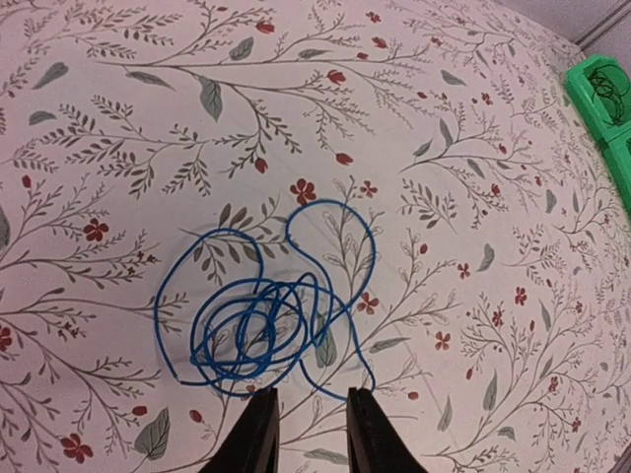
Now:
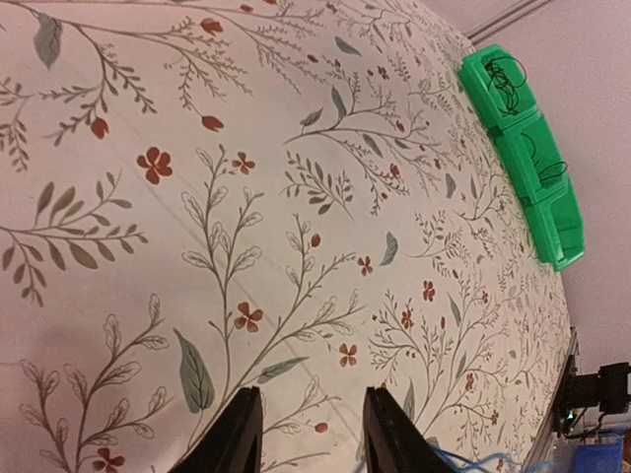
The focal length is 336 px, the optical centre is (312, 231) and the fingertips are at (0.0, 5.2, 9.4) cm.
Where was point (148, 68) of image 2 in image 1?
[291, 117]
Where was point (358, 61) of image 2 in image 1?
[463, 91]
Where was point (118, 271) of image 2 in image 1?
[277, 265]
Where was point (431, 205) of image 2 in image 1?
[529, 220]
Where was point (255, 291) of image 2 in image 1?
[374, 284]
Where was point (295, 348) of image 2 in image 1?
[400, 330]
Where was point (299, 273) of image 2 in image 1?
[409, 273]
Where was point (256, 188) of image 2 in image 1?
[378, 208]
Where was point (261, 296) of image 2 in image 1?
[378, 288]
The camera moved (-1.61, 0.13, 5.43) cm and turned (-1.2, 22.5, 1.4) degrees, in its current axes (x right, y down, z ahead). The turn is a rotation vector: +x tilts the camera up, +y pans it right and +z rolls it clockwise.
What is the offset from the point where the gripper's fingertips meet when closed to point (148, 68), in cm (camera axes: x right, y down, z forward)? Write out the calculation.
In image 1: (291, 117)
Lens distortion: too large to triangulate
Depth by eye ≈ 14.3 cm
Right of the camera ≈ -8.3 cm
Down from the camera ≈ -8.3 cm
Offset = (right, down, depth) − fingertips = (-8.3, -8.3, 14.3) − (0.0, 5.2, 9.4) = (-8.3, -13.5, 4.9) cm
If I closed now, would that point be between the fingertips? no
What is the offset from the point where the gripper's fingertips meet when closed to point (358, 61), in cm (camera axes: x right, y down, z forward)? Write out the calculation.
In image 1: (463, 91)
Lens distortion: too large to triangulate
Depth by eye ≈ 26.5 cm
Right of the camera ≈ 4.0 cm
Down from the camera ≈ -14.8 cm
Offset = (right, down, depth) − fingertips = (4.0, -14.8, 26.5) − (0.0, 5.2, 9.4) = (4.0, -20.0, 17.1) cm
If I closed now, would that point be between the fingertips? no
